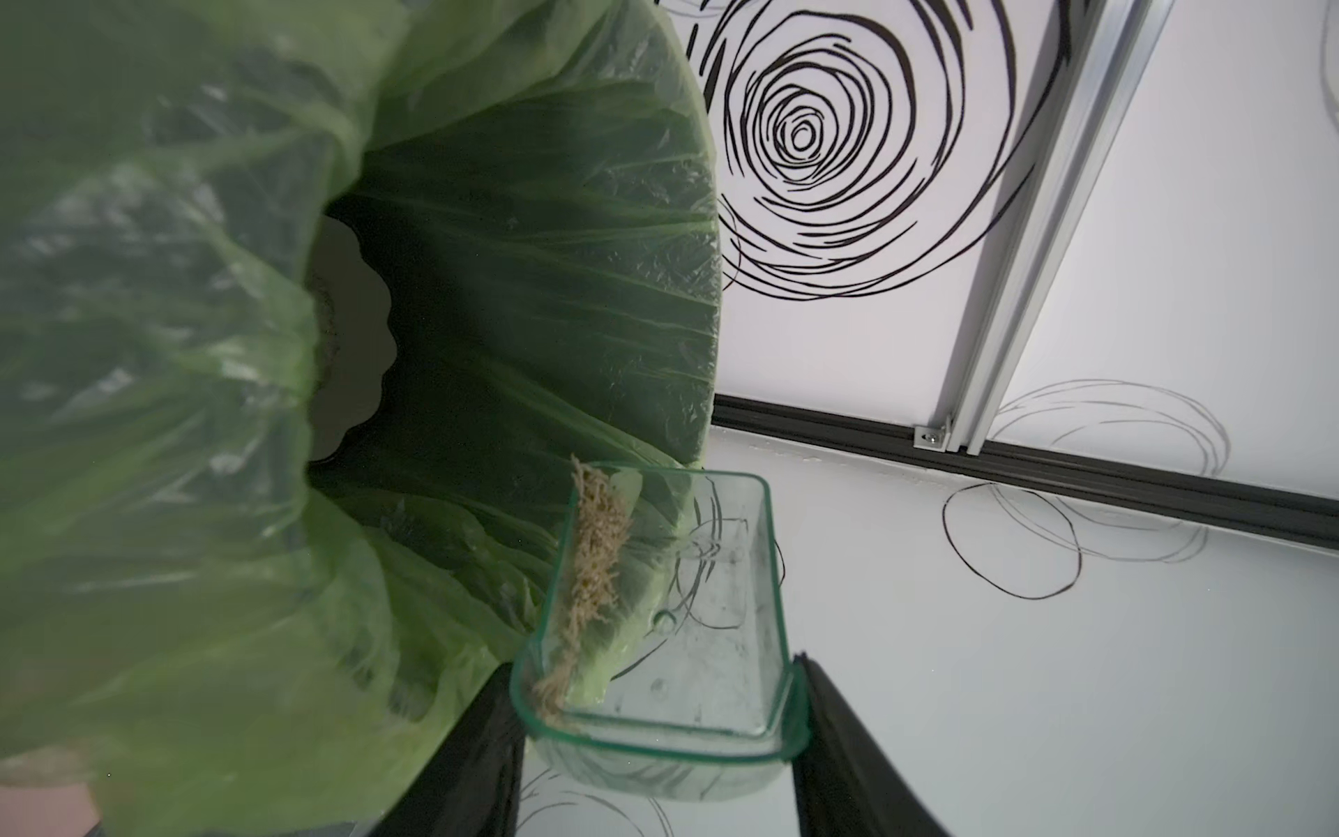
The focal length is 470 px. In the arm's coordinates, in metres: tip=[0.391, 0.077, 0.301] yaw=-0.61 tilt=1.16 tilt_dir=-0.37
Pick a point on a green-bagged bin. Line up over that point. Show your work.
Green-bagged bin: at (258, 635)
Spot straight below the gripper: (658, 683)
Gap right in the picture ≈ -0.044 m
Gap up in the picture ≈ 0.026 m
Picture right, in the arm's axes = (cos(yaw), sin(yaw)) = (cos(-0.61), sin(-0.61)) = (0.820, -0.573)
Picture up, in the arm's axes = (-sin(yaw), cos(yaw)) = (0.573, 0.820)
Move = gap right × picture right + gap up × picture up = -0.044 × (0.820, -0.573) + 0.026 × (0.573, 0.820) = (-0.021, 0.047) m
Target = tip + move = (0.391, 0.077) + (-0.021, 0.047) = (0.370, 0.124) m
Distance to move = √((-0.021)² + 0.047²) = 0.051 m
Lined up before the move (within 0.02 m)? 0.051 ≥ 0.02, so no
